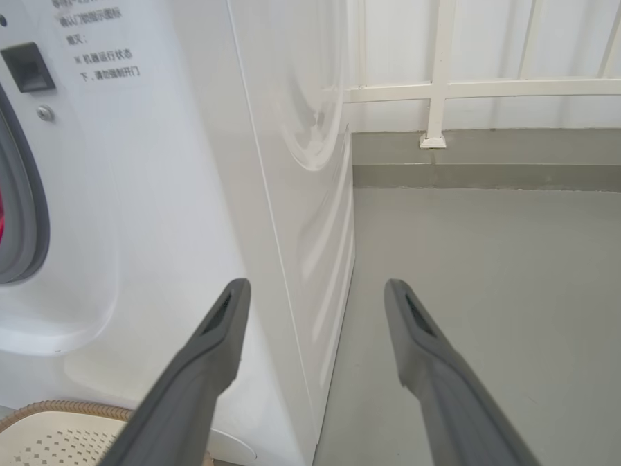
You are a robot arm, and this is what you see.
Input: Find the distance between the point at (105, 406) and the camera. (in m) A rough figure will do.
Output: 0.35 m
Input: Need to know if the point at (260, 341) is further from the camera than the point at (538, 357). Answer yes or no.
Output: no
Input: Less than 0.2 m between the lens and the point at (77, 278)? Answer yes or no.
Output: no
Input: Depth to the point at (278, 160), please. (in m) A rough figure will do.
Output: 0.22 m
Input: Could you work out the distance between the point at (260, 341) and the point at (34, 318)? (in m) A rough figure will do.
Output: 0.25 m
